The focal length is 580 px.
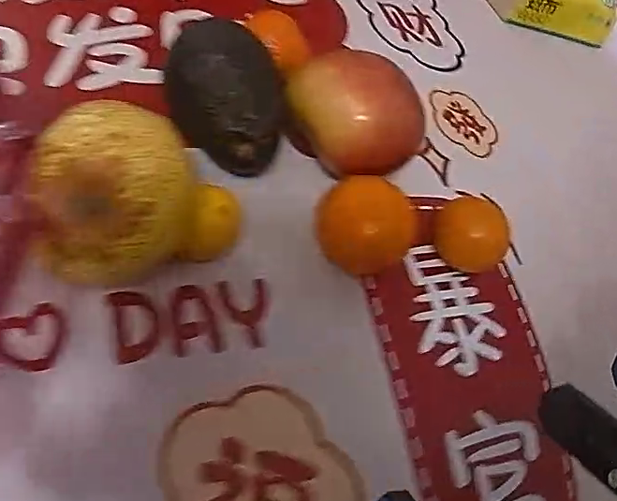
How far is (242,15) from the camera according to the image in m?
0.361

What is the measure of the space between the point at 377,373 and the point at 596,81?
15.67 inches

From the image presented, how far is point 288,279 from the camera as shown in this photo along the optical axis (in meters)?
0.263

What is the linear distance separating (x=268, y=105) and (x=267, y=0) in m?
0.161

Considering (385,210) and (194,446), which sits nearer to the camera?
(194,446)

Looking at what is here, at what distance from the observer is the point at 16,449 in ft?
0.616

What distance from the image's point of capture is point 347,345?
0.255 meters

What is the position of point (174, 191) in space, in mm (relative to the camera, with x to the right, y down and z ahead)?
(-47, -21, 201)

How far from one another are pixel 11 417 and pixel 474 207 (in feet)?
0.757

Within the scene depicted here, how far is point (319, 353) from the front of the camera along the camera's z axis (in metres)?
0.248

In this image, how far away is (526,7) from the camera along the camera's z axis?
1.482 ft

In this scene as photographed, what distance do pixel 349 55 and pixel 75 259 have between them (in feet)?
0.526

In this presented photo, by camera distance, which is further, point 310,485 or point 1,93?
point 310,485

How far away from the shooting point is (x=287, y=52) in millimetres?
295

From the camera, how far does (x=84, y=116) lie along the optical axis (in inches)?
7.55

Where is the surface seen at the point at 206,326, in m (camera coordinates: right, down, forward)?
(-0.043, 0.032, 0.239)

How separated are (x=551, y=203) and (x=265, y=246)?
20.3cm

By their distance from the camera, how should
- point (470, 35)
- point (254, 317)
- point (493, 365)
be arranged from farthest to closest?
point (470, 35)
point (493, 365)
point (254, 317)

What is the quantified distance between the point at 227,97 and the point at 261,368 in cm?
12.0

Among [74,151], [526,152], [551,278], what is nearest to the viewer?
[74,151]

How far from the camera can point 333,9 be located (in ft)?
1.291

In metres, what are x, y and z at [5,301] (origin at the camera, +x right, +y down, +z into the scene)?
(-0.088, 0.013, 0.151)

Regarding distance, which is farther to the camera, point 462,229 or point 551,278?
point 551,278
